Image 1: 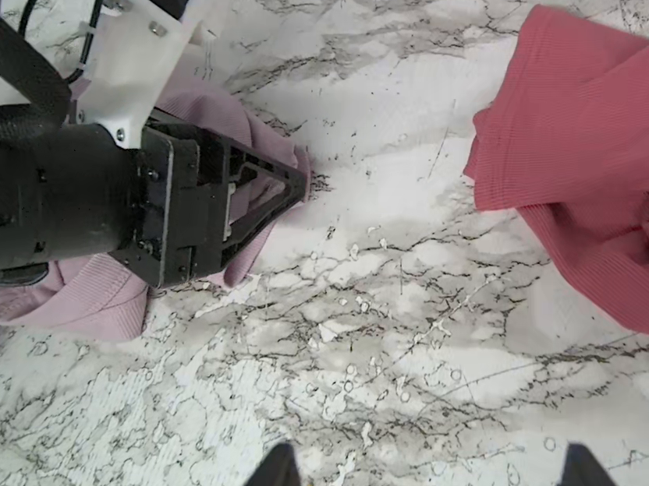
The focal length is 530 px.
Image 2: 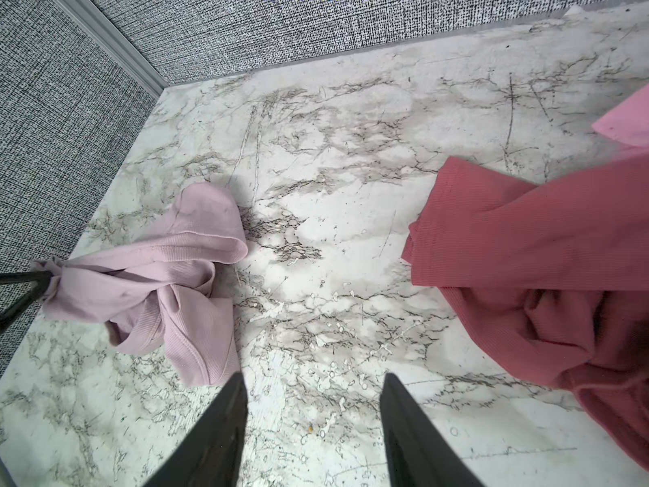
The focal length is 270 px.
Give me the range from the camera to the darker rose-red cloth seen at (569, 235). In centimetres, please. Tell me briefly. I'd say 19.9 cm.
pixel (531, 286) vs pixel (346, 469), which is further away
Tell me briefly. pixel (346, 469)
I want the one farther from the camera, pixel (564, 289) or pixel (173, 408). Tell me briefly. That's pixel (173, 408).
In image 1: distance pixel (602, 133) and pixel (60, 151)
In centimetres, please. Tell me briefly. Estimated: 24.2 cm.
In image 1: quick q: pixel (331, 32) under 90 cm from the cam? yes
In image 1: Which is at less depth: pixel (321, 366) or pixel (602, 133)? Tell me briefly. I'd say pixel (602, 133).
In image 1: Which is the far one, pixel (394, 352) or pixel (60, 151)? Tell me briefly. My answer is pixel (394, 352).
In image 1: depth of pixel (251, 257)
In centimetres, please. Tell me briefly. I'd estimate 35.0 cm.
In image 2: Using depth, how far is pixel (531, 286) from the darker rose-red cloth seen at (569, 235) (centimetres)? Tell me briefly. Straight line: 4.2 cm.
